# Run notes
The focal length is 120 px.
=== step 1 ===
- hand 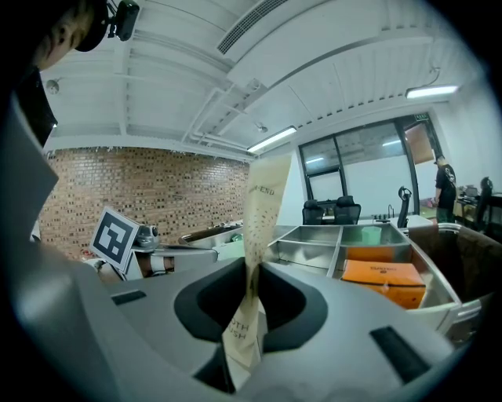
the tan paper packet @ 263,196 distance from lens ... 0.1 m
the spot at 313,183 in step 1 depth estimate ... 2.8 m
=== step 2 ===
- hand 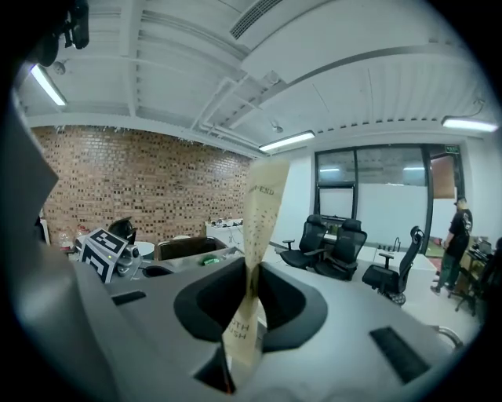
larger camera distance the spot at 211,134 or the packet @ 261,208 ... The spot at 211,134
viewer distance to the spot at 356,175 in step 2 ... 1.9 m
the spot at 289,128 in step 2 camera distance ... 2.2 m
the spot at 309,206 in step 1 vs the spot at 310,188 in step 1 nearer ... The spot at 309,206 in step 1
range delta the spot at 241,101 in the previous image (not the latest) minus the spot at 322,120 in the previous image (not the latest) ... -0.5 m
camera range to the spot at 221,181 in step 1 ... 2.7 m
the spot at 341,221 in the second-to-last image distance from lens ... 1.7 m
